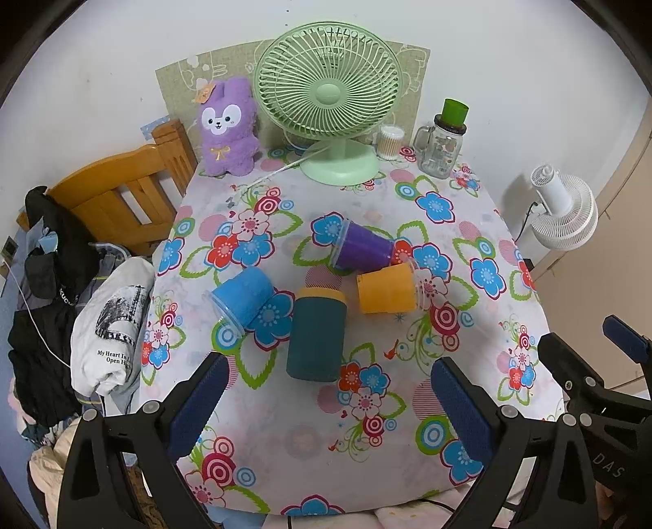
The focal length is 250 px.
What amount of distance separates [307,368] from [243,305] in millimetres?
112

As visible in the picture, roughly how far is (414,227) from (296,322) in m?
0.284

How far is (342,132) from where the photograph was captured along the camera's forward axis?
1.194 ft

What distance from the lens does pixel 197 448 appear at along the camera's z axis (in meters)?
0.254

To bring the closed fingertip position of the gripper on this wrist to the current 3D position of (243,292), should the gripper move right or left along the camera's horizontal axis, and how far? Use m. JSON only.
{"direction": "left", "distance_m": 0.108}

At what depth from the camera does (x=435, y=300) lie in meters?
0.365

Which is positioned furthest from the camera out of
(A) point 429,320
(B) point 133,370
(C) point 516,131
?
(C) point 516,131

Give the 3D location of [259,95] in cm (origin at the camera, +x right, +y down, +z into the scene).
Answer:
(-10.6, -29.1, 29.6)

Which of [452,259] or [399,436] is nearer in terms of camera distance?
[399,436]

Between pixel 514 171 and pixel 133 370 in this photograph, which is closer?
pixel 133 370

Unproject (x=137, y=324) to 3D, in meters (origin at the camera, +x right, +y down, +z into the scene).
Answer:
(-0.447, 0.096, 0.456)

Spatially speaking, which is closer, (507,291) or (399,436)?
(399,436)

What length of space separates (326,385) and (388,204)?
1.142 feet

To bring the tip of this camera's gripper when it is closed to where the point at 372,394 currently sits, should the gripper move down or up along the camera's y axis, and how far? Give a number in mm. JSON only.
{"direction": "down", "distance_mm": 111}

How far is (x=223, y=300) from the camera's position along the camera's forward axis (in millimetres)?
290

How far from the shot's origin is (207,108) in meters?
0.385

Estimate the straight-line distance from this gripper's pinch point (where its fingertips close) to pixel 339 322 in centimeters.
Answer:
17.3

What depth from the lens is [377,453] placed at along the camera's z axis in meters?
0.263

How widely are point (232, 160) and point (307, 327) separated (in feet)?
1.326

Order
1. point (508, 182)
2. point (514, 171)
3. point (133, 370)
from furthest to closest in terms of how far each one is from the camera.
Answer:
point (508, 182) > point (514, 171) > point (133, 370)

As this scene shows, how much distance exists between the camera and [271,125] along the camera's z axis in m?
0.503

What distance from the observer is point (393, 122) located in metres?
0.520

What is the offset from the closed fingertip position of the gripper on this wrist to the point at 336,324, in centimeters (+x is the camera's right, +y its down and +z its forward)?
(1.0, 1.5, 16.8)

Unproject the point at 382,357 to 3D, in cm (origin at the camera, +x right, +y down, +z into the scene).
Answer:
(7.4, 10.1, 32.5)

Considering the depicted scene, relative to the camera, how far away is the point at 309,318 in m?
0.295

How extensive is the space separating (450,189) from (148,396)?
71.4 cm

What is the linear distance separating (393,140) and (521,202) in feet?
2.318
